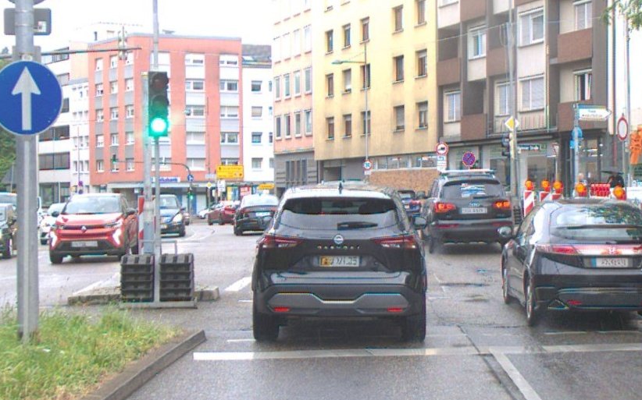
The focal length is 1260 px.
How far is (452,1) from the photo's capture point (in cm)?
6619

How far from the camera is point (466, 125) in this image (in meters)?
64.4

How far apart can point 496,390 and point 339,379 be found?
145 centimetres

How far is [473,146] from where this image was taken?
65.6 meters

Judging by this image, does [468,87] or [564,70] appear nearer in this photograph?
[564,70]

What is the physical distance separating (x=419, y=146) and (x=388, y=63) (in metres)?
6.48

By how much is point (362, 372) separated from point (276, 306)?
1733 mm

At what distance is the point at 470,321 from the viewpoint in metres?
15.1

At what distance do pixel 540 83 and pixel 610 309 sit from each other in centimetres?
4422

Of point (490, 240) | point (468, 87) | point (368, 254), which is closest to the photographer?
point (368, 254)

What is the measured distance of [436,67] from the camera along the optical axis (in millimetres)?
68220

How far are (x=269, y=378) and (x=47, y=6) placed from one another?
11.7 feet

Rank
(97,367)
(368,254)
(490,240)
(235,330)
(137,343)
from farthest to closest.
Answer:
(490,240) > (235,330) > (368,254) > (137,343) > (97,367)

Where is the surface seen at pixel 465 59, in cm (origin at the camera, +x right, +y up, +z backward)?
(747, 690, -6476)

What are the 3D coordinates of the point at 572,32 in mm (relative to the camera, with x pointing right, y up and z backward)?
(10937, 6946, -54483)

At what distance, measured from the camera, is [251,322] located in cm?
1509

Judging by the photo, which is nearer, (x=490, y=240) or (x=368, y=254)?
(x=368, y=254)

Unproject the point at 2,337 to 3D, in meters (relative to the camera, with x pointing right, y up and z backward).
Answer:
(-2.48, -1.03, -9.95)

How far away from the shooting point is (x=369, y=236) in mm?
12382

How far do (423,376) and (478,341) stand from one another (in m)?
2.54

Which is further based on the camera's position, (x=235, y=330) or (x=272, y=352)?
(x=235, y=330)

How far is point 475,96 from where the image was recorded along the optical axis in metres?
65.0

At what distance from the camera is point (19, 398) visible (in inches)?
313
